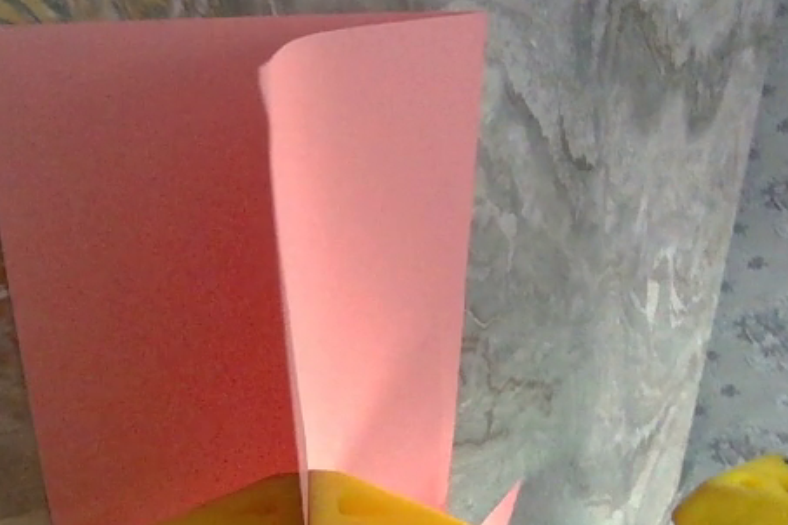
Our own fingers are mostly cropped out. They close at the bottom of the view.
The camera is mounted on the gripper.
Q1. What horizontal-and-vertical displacement aligns the gripper with the creased salmon-pink paper sheet at (x=199, y=266)?
A1. Left 1.5 centimetres, up 2.8 centimetres.

Q2. How much reach is still needed along the approach axis to get level with the creased salmon-pink paper sheet at (x=199, y=266)?
A2. ~1.8 centimetres.

